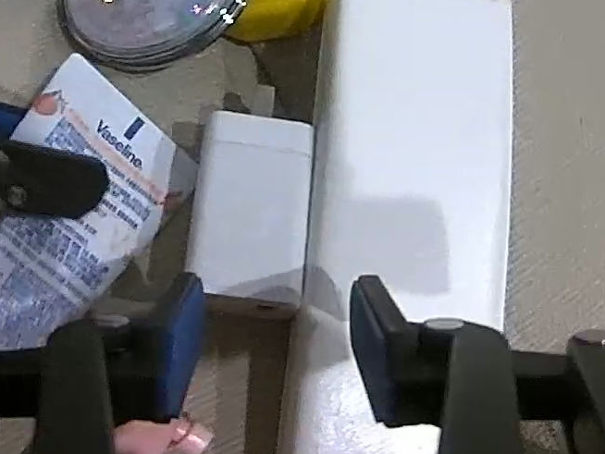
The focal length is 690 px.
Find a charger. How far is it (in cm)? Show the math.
Position in the image: (252, 207)
Endpoints: (240, 299), (264, 117)
Span in the image = sqrt((264 - 240)**2 + (299 - 117)**2) = 184 px
True span ~ 5.3 cm
Depth = focal length * true span / span in the image = 690 * 5.3 / 184 = 19.9 cm
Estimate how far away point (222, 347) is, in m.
0.206
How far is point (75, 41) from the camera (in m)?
0.243
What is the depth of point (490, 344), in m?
0.090
